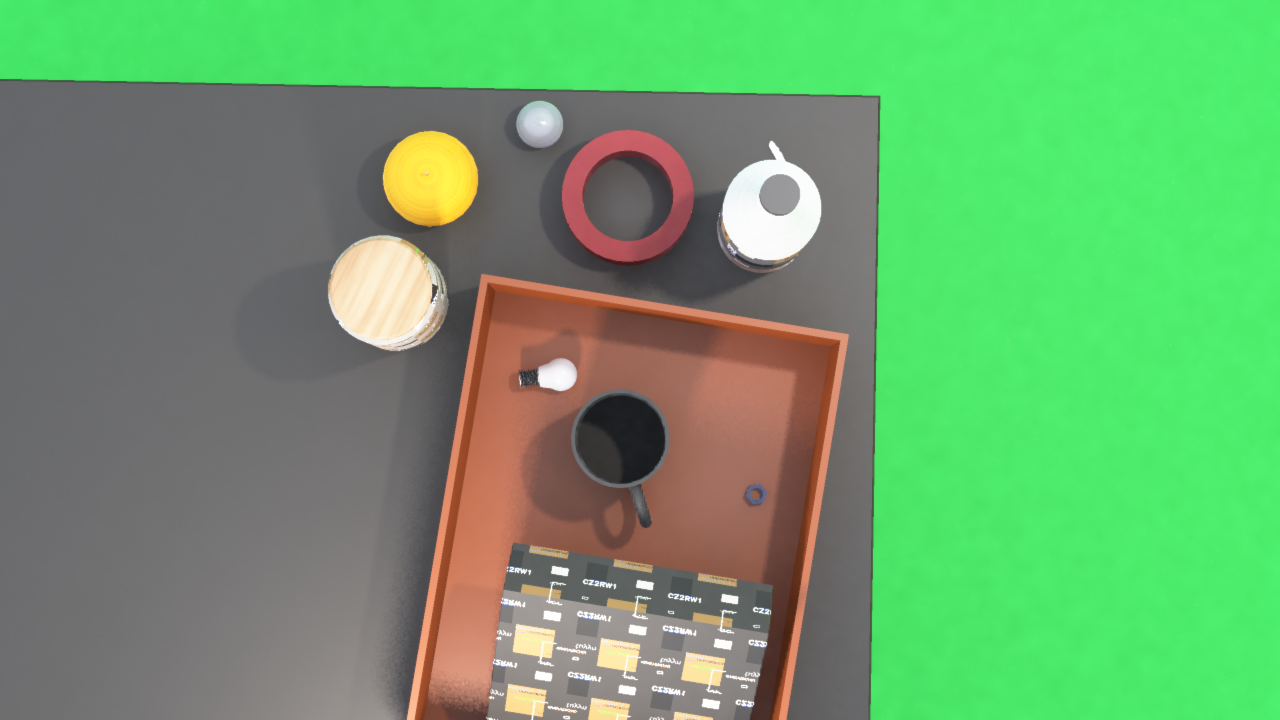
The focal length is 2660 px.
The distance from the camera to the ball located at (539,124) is 2.23 m.
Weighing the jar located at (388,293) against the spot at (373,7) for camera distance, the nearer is the jar located at (388,293).
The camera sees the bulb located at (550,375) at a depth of 2.24 m.
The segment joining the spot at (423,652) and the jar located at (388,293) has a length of 0.29 m.
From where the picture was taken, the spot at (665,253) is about 2.27 m away.
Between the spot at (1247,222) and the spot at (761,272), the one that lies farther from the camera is the spot at (1247,222).
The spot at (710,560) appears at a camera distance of 2.26 m.
